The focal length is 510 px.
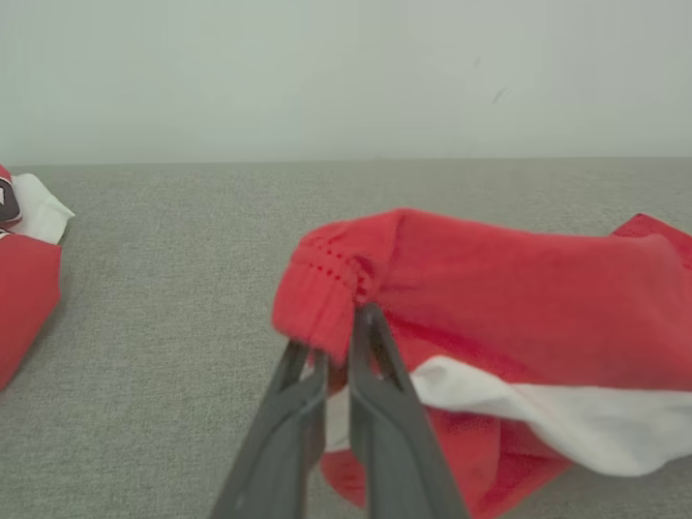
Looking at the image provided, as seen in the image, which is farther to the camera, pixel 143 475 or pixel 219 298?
pixel 219 298

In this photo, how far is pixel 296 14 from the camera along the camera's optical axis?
426mm

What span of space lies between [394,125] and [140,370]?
37.2 centimetres

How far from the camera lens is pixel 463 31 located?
46.5 centimetres

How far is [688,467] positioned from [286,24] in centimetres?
40.9

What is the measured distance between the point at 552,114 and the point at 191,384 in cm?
48.0

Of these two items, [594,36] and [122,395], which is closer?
[122,395]

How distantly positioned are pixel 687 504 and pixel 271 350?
0.184 m

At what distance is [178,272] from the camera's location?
27.2 cm

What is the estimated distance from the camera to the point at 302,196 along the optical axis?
34.2 cm

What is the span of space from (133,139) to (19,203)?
220mm

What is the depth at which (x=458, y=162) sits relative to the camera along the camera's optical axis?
15.94 inches

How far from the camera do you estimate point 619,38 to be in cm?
50.2

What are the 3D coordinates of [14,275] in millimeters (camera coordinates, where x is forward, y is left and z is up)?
(216, 145, -7)

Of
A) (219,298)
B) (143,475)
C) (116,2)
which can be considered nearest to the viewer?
(143,475)

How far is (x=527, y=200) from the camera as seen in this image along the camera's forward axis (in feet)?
1.189

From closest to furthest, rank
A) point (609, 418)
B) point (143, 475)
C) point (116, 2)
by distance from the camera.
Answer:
point (609, 418)
point (143, 475)
point (116, 2)

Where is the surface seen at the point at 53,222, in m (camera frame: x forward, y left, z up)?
(0.277, 0.164, 0.020)

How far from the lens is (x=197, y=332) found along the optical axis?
0.241m

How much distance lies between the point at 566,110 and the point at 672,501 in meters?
0.438

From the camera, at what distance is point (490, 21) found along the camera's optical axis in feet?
1.523

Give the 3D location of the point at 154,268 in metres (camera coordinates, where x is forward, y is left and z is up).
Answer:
(0.274, 0.105, -0.005)
